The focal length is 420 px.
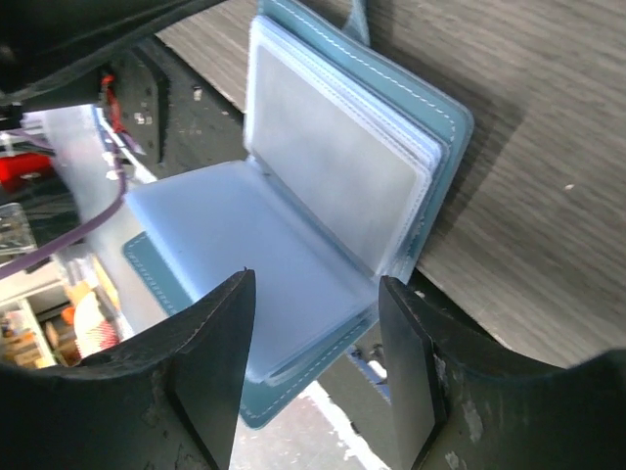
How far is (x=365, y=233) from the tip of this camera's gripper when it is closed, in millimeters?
27

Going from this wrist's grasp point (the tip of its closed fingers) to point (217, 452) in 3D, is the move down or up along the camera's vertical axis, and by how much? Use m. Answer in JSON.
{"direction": "down", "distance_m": 0.033}

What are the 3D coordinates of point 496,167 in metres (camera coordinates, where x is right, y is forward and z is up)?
(0.054, 0.123, 0.020)

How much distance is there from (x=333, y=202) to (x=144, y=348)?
9.9cm

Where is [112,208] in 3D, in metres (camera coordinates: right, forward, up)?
(-0.150, 0.320, 0.020)

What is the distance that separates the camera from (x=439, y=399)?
0.225 ft

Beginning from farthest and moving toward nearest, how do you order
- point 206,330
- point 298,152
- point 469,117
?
1. point 298,152
2. point 469,117
3. point 206,330

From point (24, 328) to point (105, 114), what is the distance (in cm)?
409.3

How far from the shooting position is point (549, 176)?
11.2 centimetres

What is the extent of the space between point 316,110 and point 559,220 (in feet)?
0.28

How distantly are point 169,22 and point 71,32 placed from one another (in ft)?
0.08

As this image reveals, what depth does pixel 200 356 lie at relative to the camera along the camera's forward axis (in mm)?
83

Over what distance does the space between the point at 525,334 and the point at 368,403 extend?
0.330 ft

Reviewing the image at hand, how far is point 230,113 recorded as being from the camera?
22.4cm

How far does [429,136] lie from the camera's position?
0.12 metres

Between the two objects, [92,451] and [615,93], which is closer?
[92,451]

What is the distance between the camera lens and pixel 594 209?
0.348ft

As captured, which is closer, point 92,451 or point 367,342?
point 92,451

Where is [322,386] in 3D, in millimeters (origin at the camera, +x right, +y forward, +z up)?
(5, 238, -85)

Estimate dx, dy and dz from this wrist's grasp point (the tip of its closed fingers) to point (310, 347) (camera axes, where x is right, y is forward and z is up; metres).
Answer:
(-0.001, 0.000, -0.022)

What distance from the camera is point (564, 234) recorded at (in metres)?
0.11

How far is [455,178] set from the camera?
0.441ft

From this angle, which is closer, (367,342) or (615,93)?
(615,93)

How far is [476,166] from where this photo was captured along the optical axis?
0.13 meters

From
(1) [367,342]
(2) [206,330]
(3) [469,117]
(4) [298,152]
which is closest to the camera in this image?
(2) [206,330]

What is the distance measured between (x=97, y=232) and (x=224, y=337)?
0.55 meters

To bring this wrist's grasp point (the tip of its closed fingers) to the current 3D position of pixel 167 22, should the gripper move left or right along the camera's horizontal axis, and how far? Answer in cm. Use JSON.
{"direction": "left", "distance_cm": 4.0}
